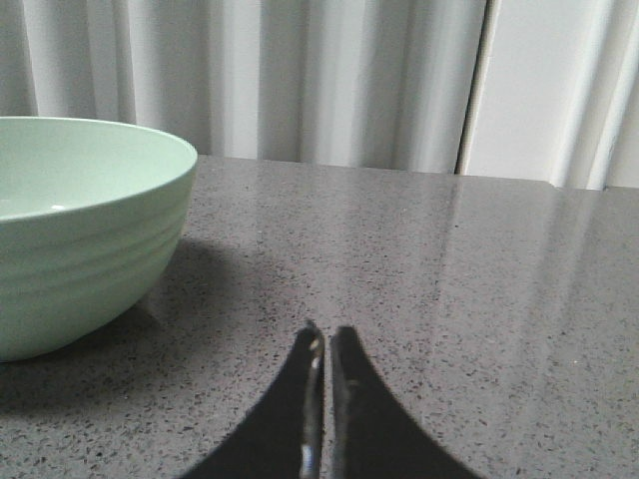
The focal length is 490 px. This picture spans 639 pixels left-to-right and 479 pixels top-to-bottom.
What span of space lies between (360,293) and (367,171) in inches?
12.92

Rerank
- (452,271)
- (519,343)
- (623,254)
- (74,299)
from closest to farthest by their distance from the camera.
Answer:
1. (74,299)
2. (519,343)
3. (452,271)
4. (623,254)

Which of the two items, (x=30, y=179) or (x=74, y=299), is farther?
(x=30, y=179)

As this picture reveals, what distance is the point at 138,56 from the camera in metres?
0.625

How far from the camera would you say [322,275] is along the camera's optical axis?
357mm

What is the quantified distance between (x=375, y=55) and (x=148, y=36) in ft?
0.932

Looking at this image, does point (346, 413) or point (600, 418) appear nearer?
point (346, 413)

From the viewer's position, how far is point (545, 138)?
628mm

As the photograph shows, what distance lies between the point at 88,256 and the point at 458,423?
0.181 metres

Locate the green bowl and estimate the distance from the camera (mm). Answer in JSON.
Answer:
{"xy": [90, 249], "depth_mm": 201}

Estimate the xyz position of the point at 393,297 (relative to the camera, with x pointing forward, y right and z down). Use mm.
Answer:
(335, 48, 47)

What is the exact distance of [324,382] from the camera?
0.798 feet

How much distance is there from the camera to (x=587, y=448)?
222 millimetres

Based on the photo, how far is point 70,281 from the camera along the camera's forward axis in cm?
20.2

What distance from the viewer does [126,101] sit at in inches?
26.25

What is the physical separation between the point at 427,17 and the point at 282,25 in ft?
0.594

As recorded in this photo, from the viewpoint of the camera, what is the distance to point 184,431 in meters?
0.214

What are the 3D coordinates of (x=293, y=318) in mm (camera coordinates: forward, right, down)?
(302, -19, 56)
